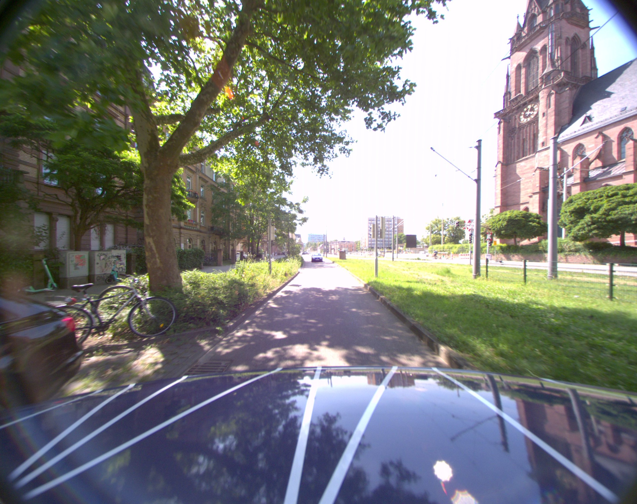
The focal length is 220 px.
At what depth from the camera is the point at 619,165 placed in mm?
32470

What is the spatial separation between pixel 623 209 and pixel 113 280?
3853 cm

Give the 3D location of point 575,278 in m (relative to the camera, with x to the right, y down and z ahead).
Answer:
(15.34, 1.41, 13.41)

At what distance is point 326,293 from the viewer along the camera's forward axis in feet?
29.5

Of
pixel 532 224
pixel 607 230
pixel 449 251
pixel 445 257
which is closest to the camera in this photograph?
pixel 607 230

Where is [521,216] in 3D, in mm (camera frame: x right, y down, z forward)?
(28721, -5355, 31779)

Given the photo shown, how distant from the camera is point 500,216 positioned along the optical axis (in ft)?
110

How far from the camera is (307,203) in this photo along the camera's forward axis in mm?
37265

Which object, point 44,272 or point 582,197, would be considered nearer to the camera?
point 44,272

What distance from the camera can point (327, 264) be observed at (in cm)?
2841

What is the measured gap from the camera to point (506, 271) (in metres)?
17.6

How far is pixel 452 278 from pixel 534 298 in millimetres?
5403

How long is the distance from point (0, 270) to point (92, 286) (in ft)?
9.16

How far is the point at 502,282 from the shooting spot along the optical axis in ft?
36.2

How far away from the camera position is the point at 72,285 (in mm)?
8526

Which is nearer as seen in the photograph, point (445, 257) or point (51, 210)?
point (51, 210)

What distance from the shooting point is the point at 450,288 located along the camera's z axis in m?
9.27

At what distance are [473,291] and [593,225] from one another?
2452 centimetres

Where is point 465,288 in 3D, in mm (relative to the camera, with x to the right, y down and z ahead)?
(5965, 1399, 9159)

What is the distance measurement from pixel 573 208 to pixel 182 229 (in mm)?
42997

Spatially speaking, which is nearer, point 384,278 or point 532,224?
point 384,278

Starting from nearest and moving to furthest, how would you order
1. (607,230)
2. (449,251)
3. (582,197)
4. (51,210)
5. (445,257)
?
(51,210), (607,230), (582,197), (445,257), (449,251)

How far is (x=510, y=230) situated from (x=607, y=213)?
1062 cm
